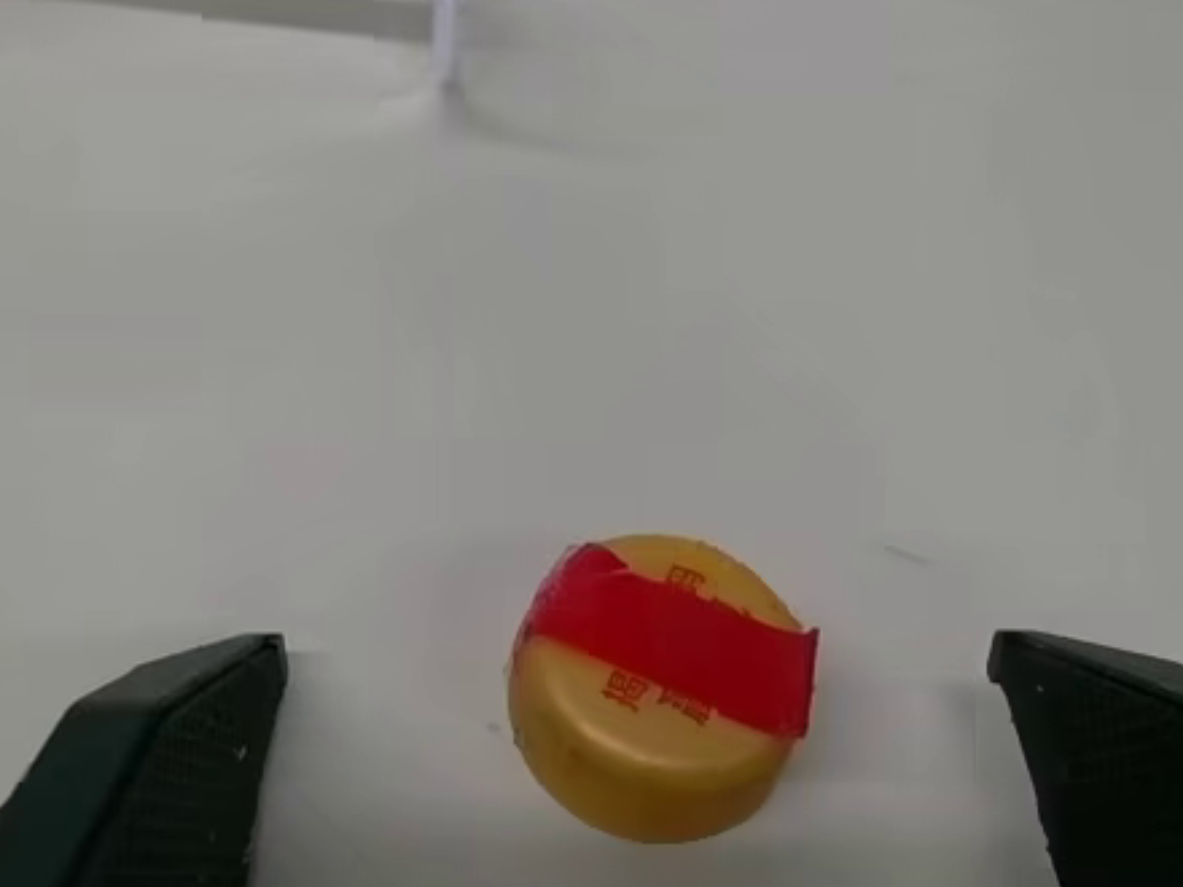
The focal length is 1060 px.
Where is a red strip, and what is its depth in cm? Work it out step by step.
Pixel: (703, 649)
Edges: (545, 584), (810, 690)
Size in pixels = sqrt((810 - 545)**2 + (690 - 584)**2) = 285 px
Actual size ~ 2.6 cm
Depth = focal length * actual size / size in pixels = 1060 * 2.6 / 285 = 9.7 cm
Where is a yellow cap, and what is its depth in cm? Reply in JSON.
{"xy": [643, 762], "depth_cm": 8.9}
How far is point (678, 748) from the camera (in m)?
0.090
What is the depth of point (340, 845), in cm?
9.6
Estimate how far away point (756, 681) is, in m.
0.094
